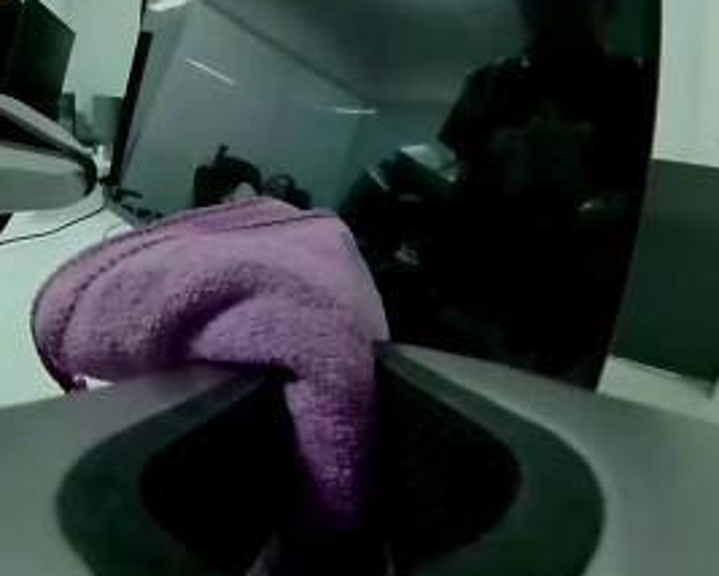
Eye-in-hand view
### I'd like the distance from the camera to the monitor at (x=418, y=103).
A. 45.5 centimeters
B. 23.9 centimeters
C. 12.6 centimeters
B. 23.9 centimeters

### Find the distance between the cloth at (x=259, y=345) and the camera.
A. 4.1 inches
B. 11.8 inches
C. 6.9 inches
A. 4.1 inches

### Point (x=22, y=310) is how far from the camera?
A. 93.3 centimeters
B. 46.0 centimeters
B. 46.0 centimeters

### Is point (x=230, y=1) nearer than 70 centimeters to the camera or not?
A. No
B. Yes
B. Yes

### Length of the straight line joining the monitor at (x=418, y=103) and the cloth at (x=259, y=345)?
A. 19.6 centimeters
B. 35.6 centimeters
A. 19.6 centimeters

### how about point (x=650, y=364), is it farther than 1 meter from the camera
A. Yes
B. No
B. No

